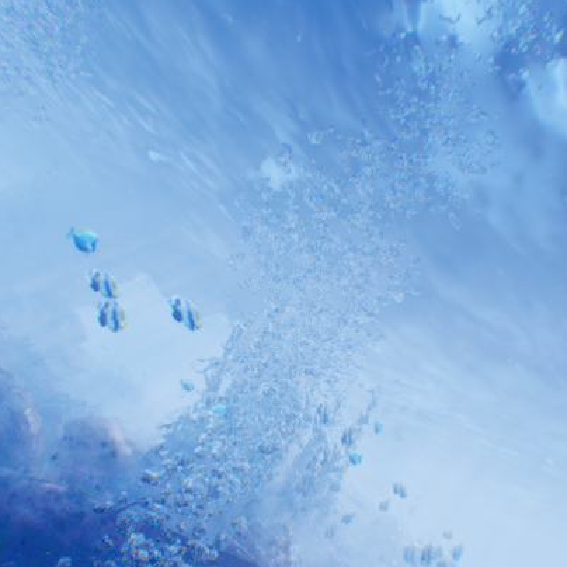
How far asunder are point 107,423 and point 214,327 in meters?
40.1

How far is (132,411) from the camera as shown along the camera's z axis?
3774 centimetres

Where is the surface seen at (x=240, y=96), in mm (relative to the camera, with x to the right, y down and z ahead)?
(-1373, -5947, 15732)

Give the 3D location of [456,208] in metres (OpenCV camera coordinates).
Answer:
(5.43, -2.22, 14.37)

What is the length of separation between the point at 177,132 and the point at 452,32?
12544mm

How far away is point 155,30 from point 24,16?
7.14 metres

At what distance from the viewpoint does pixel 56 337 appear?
2971cm

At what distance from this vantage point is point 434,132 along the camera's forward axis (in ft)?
41.2

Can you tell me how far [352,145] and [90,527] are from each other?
12531 mm

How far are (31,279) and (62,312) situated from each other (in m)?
2.72

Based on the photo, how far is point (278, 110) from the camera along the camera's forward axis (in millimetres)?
15264

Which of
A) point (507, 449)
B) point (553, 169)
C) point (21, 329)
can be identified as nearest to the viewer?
point (553, 169)

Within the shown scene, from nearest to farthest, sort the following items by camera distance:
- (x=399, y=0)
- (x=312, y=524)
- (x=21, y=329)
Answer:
(x=399, y=0) → (x=312, y=524) → (x=21, y=329)

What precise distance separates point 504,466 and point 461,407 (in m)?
12.1

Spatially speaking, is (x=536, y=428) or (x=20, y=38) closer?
(x=20, y=38)

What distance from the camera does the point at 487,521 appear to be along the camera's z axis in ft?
236

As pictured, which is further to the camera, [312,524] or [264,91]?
[312,524]

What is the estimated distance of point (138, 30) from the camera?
15878 millimetres

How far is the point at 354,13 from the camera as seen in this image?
11155 mm

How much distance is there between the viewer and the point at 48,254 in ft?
102

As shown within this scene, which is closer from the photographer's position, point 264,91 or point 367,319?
point 264,91

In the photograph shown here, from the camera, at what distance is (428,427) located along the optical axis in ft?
128

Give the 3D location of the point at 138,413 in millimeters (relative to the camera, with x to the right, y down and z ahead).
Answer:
(-12667, 11547, 38287)
